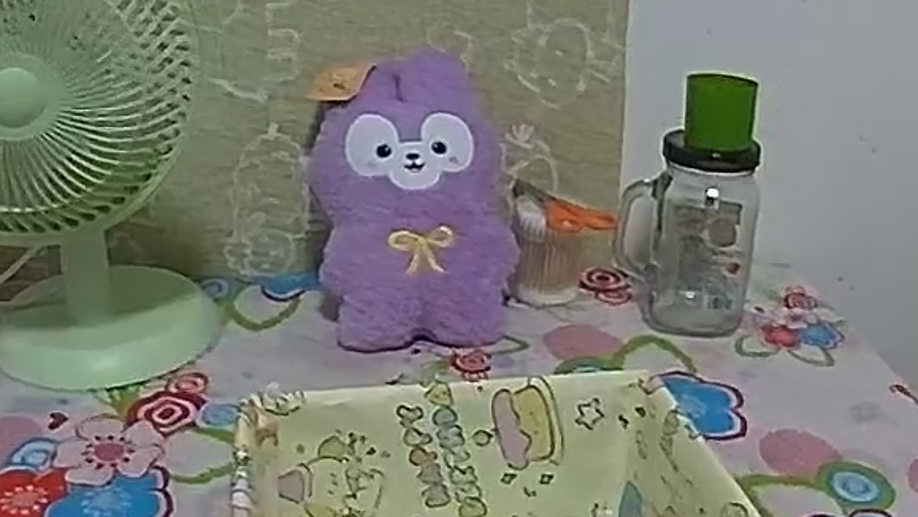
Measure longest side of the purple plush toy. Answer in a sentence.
Tip to tip, the purple plush toy measures about 0.207 meters.
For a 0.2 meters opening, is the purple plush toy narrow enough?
yes
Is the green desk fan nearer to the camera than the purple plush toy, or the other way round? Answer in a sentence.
The nearer to the camera, of the purple plush toy and the green desk fan, is the green desk fan.
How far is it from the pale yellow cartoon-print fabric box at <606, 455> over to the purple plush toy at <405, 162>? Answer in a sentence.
The pale yellow cartoon-print fabric box at <606, 455> and the purple plush toy at <405, 162> sit about 0.295 meters from each other.
